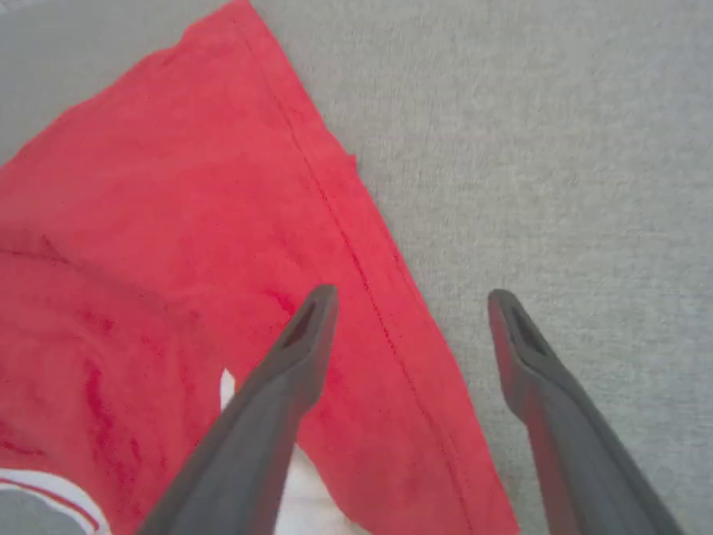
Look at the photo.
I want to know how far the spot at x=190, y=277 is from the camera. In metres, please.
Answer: about 0.203 metres
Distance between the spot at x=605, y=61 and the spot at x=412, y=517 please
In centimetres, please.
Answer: about 22.1 centimetres
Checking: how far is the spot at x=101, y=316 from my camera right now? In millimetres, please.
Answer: about 221 millimetres
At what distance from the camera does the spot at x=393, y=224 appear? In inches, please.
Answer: about 7.3 inches
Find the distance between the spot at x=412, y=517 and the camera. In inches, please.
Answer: about 5.6 inches
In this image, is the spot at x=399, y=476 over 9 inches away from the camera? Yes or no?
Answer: no
